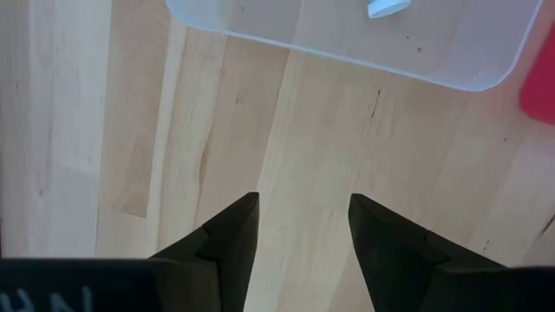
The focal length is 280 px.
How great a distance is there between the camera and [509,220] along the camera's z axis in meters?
0.229

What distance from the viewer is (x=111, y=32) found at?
8.55 inches

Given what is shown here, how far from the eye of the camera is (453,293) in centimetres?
5.0

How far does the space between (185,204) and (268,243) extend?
8.2 centimetres

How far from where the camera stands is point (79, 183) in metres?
0.252

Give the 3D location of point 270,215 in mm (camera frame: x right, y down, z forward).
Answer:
(-8, 49, 245)

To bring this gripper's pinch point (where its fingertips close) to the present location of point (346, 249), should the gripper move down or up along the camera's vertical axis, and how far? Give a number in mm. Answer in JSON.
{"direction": "down", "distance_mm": 61}

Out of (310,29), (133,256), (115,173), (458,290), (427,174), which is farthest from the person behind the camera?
(133,256)

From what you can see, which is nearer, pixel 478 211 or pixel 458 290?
pixel 458 290

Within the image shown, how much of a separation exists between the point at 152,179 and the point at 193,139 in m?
0.054

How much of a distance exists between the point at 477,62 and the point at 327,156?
12.7 centimetres

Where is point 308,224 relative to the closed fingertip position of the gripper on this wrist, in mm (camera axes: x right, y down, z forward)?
(15, 38, 134)

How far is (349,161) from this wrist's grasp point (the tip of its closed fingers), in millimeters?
128

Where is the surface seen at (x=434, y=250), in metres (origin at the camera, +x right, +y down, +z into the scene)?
(0.035, 0.021, 0.063)

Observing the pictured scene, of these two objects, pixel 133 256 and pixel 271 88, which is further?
pixel 133 256

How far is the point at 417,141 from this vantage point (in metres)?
0.219

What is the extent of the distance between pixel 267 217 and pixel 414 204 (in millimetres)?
124

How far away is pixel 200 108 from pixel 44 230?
0.661ft

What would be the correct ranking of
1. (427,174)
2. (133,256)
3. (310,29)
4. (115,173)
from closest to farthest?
(310,29), (427,174), (115,173), (133,256)

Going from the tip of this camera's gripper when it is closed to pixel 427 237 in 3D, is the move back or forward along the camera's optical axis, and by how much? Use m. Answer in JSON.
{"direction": "back", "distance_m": 0.040}

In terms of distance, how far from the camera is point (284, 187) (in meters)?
0.237

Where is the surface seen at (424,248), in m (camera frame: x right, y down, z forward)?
(0.033, 0.020, 0.064)

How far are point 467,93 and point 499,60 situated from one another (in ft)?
0.093

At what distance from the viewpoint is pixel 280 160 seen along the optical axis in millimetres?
232

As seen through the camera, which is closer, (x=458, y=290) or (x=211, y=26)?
(x=458, y=290)

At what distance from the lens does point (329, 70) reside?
211 mm

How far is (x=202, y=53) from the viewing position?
0.215 metres
